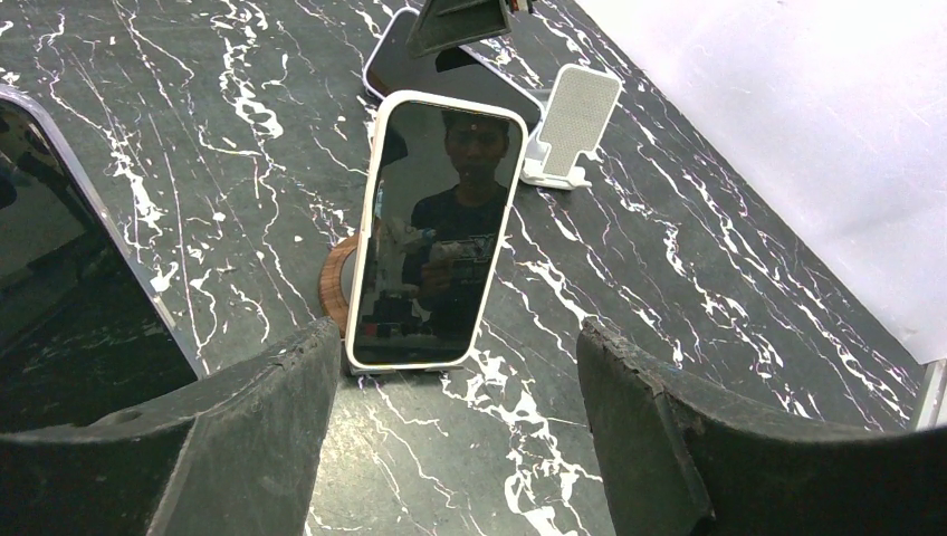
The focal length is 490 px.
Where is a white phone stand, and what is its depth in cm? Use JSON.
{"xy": [580, 101], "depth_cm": 40.4}
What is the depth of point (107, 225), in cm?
16.1
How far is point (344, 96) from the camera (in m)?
0.404
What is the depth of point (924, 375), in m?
0.547
